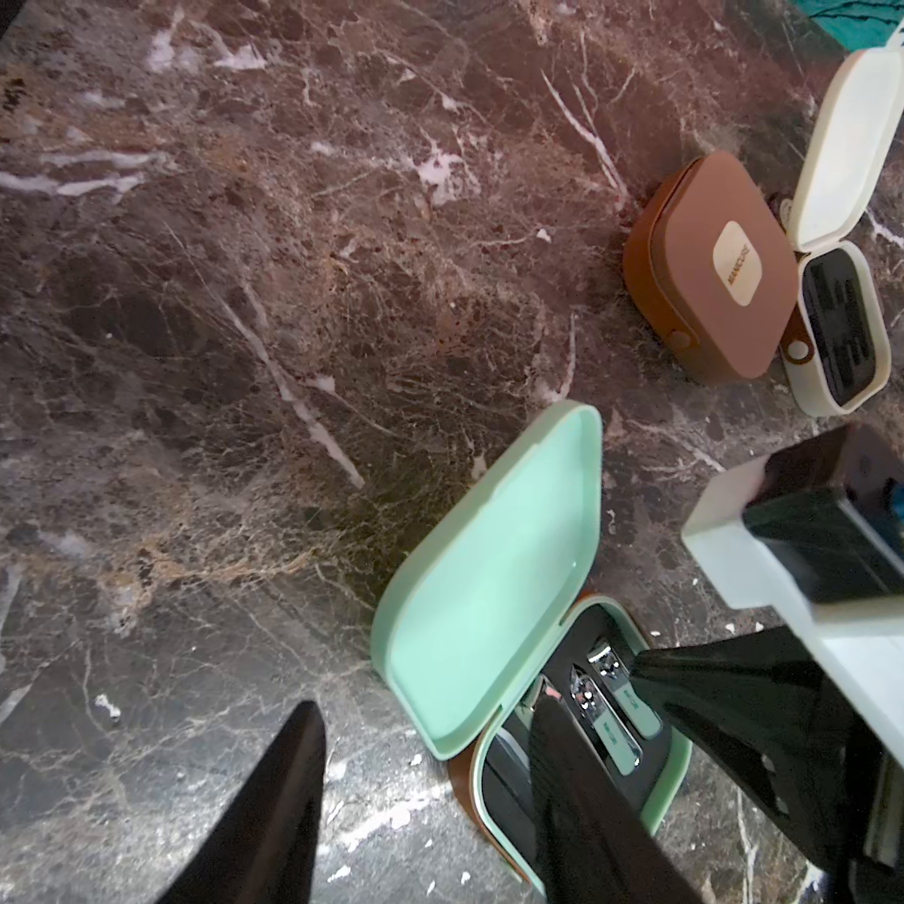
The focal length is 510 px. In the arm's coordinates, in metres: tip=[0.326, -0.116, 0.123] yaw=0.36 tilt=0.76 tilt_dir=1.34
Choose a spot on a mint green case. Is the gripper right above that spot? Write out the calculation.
Mint green case: pixel (478, 607)
Going straight down, the gripper lands at: (287, 622)
Gap right in the image: about 0.049 m
Gap up in the image: about 0.009 m
Image right, in the arm's axes = (cos(yaw), sin(yaw)) = (cos(0.36), sin(0.36)) = (0.936, 0.352)
Image up, in the arm's axes = (-sin(yaw), cos(yaw)) = (-0.352, 0.936)
Move = gap right * image right + gap up * image up = 0.049 * (0.936, 0.352) + 0.009 * (-0.352, 0.936) = (0.043, 0.026) m
Target = tip + move = (0.326, -0.116) + (0.043, 0.026) = (0.369, -0.090) m
Distance to move = sqrt(0.043^2 + 0.026^2) = 0.050 m
Lined up (within 0.02 m)? 0.050 >= 0.02, so no
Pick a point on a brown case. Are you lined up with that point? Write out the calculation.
Brown case: pixel (719, 315)
Going straight down, the gripper lands at: (287, 622)
Gap right in the image: about 0.225 m
Gap up in the image: about 0.140 m
Image right, in the arm's axes = (cos(yaw), sin(yaw)) = (cos(0.36), sin(0.36)) = (0.936, 0.352)
Image up, in the arm's axes = (-sin(yaw), cos(yaw)) = (-0.352, 0.936)
Move = gap right * image right + gap up * image up = 0.225 * (0.936, 0.352) + 0.140 * (-0.352, 0.936) = (0.161, 0.210) m
Target = tip + move = (0.326, -0.116) + (0.161, 0.210) = (0.487, 0.094) m
Distance to move = sqrt(0.161^2 + 0.210^2) = 0.265 m
Lined up (within 0.02 m)? 0.265 >= 0.02, so no
